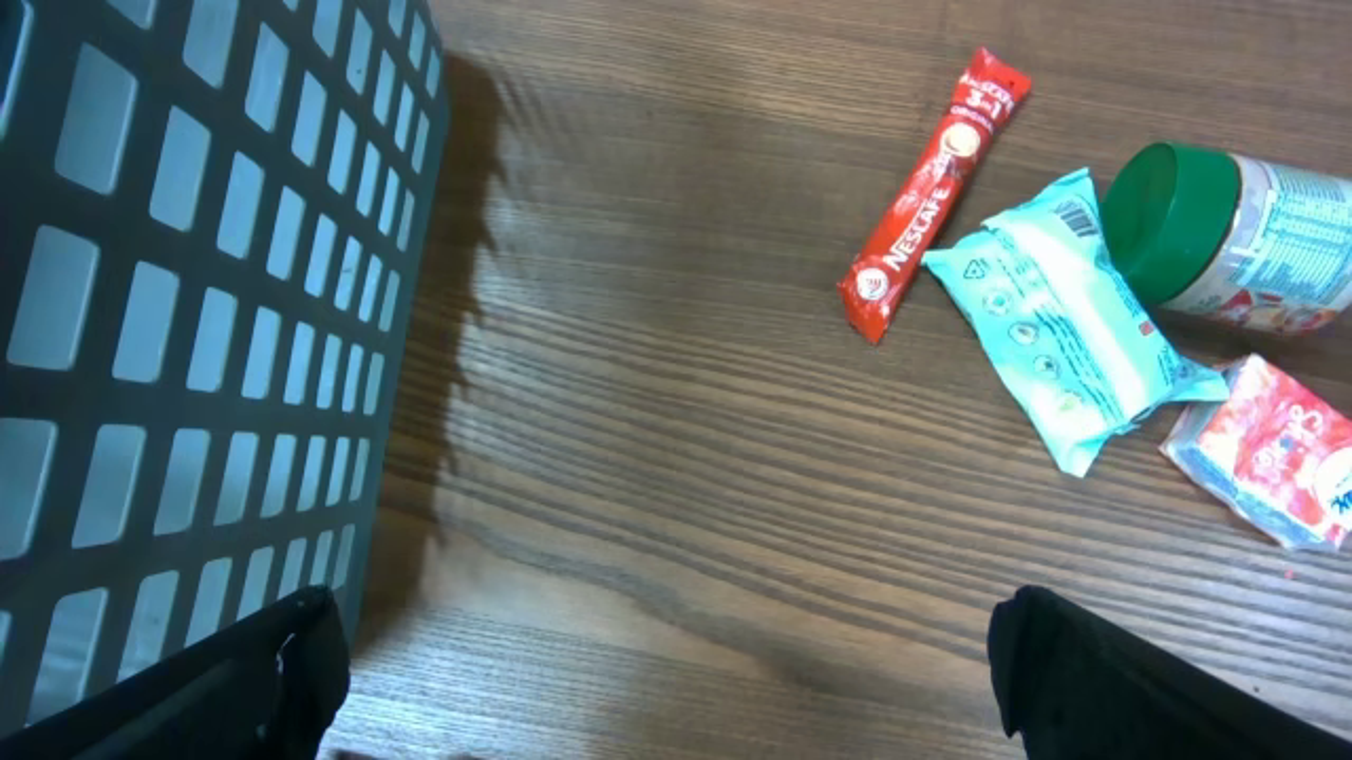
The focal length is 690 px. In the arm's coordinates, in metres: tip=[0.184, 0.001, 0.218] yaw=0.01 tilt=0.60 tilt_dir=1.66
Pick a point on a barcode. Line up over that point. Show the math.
Barcode: at (1072, 212)
Going straight down, the gripper lands at: (700, 520)
Offset right in the image ≈ 0.164 m
Offset up in the image ≈ 0.138 m
Image right, in the arm's axes = (cos(yaw), sin(yaw)) = (cos(0.01), sin(0.01)) = (1.000, 0.010)
Image up, in the arm's axes = (-sin(yaw), cos(yaw)) = (-0.010, 1.000)
Move = offset right × image right + offset up × image up = 0.164 × (1.000, 0.010) + 0.138 × (-0.010, 1.000) = (0.163, 0.140) m
New position = tip + move = (0.184, 0.001) + (0.163, 0.140) = (0.347, 0.141) m
Length of the move = √(0.163² + 0.140²) = 0.215 m
Lined up already (within 0.02 m)? 0.215 ≥ 0.02, so no
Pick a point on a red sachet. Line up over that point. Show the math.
Red sachet: at (993, 87)
Going straight down, the gripper lands at: (700, 520)
Offset right in the image ≈ 0.143 m
Offset up in the image ≈ 0.211 m
Image right, in the arm's axes = (cos(yaw), sin(yaw)) = (cos(0.01), sin(0.01)) = (1.000, 0.010)
Image up, in the arm's axes = (-sin(yaw), cos(yaw)) = (-0.010, 1.000)
Move = offset right × image right + offset up × image up = 0.143 × (1.000, 0.010) + 0.211 × (-0.010, 1.000) = (0.141, 0.212) m
New position = tip + move = (0.184, 0.001) + (0.141, 0.212) = (0.325, 0.213) m
Length of the move = √(0.141² + 0.212²) = 0.255 m
Lined up already (within 0.02 m)? 0.255 ≥ 0.02, so no
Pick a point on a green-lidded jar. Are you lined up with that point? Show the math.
Green-lidded jar: at (1228, 224)
Going straight down, the gripper lands at: (700, 520)
Offset right in the image ≈ 0.207 m
Offset up in the image ≈ 0.120 m
Image right, in the arm's axes = (cos(yaw), sin(yaw)) = (cos(0.01), sin(0.01)) = (1.000, 0.010)
Image up, in the arm's axes = (-sin(yaw), cos(yaw)) = (-0.010, 1.000)
Move = offset right × image right + offset up × image up = 0.207 × (1.000, 0.010) + 0.120 × (-0.010, 1.000) = (0.206, 0.122) m
New position = tip + move = (0.184, 0.001) + (0.206, 0.122) = (0.390, 0.123) m
Length of the move = √(0.206² + 0.122²) = 0.239 m
Lined up (within 0.02 m)? 0.239 ≥ 0.02, so no
